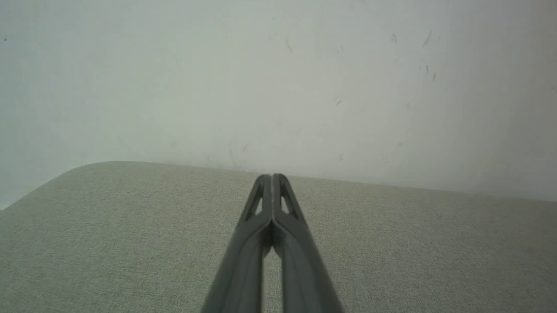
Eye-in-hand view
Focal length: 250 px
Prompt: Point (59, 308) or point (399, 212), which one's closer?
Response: point (59, 308)

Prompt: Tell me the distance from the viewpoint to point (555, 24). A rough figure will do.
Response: approximately 435 millimeters

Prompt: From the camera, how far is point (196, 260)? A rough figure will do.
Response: approximately 274 millimeters

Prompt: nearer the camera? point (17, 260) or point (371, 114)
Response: point (17, 260)

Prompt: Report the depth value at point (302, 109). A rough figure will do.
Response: approximately 552 millimeters

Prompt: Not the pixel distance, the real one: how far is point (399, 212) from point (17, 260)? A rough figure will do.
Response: approximately 484 millimeters

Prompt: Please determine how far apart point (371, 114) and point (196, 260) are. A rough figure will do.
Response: approximately 445 millimeters

